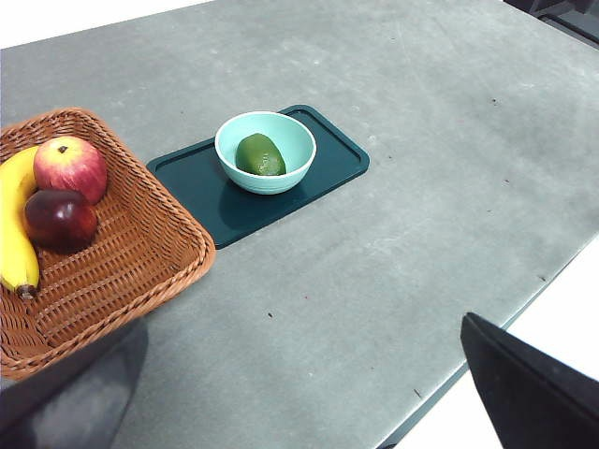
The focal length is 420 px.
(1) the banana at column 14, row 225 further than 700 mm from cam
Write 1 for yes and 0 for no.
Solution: 0
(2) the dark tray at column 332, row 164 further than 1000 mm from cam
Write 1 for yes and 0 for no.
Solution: 0
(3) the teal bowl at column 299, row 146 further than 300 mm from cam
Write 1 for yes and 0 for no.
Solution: 1
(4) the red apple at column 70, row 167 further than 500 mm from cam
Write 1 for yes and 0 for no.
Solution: 0
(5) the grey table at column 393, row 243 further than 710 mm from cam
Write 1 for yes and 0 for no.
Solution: 0
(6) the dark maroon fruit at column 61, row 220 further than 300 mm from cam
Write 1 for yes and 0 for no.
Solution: 1
